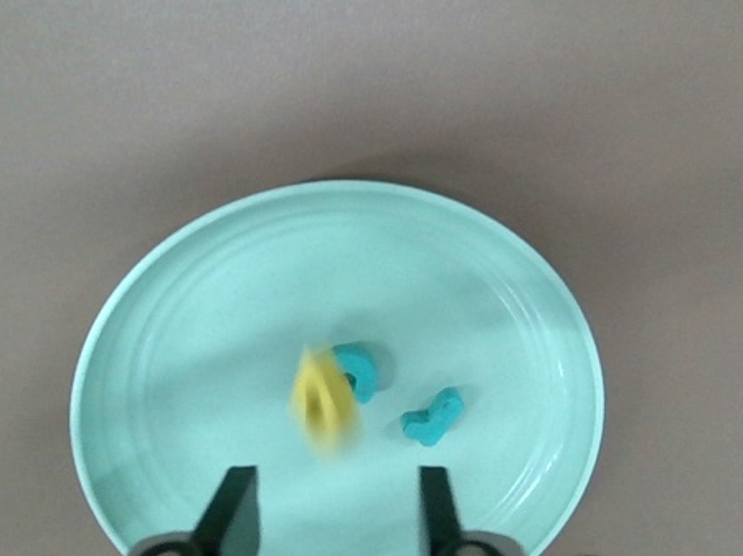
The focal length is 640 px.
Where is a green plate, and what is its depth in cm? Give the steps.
Position in the image: (392, 268)
Opposite edges: (110, 533), (559, 278)
Size in the image = sqrt((559 - 110)^2 + (533 - 278)^2) = 516 px
Physical size: about 19.3 cm
Distance = focal length * physical size / size in the image = 640 * 19.3 / 516 = 23.9 cm
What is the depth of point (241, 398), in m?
0.252
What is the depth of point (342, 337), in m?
0.248
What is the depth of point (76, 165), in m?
0.224
